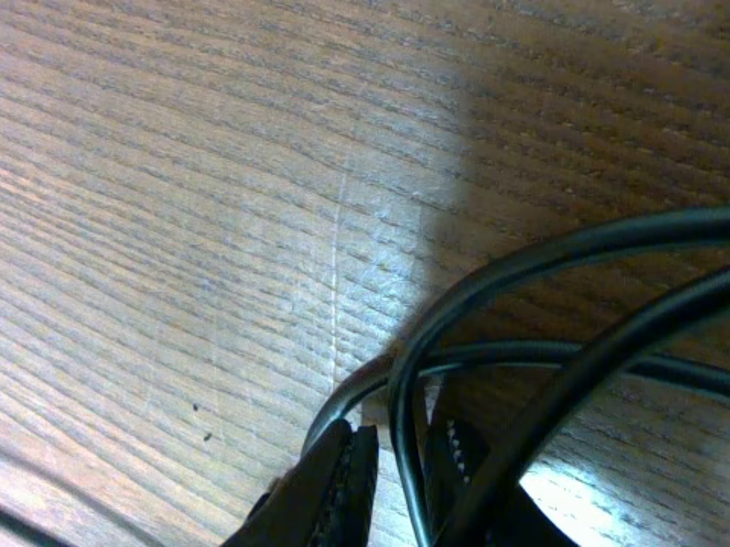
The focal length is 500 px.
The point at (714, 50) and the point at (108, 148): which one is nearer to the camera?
point at (714, 50)
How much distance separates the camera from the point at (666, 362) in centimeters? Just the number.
7.3
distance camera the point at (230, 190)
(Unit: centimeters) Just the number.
9.7
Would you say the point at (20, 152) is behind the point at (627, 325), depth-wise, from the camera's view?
yes
